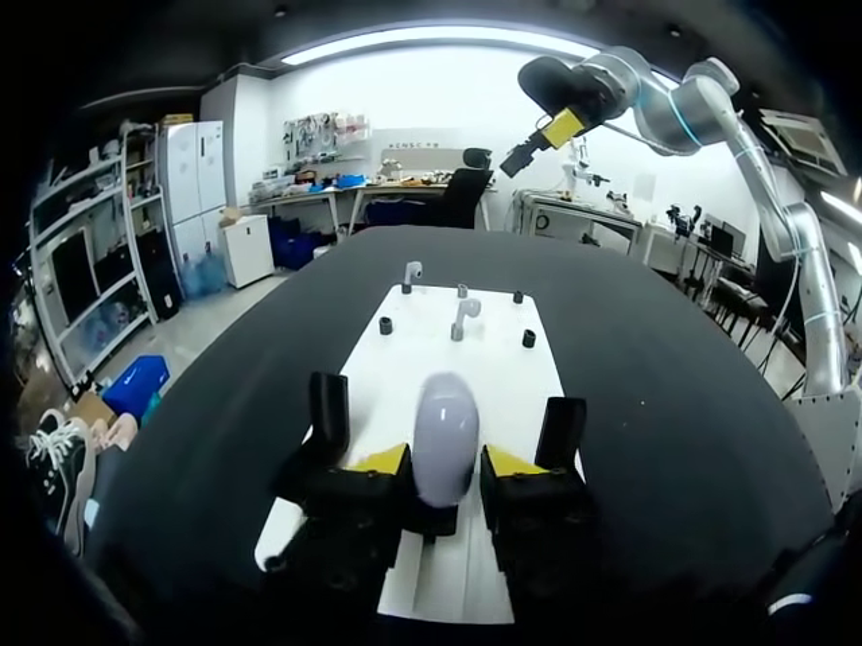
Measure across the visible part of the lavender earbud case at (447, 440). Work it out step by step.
True span ≈ 2.3 cm
Edges: (413, 436), (478, 444)
Span in the image = √((478 − 413)² + (444 − 436)²) = 65 px
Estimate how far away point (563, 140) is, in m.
0.19
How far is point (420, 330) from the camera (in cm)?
24.4
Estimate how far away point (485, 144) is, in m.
2.43
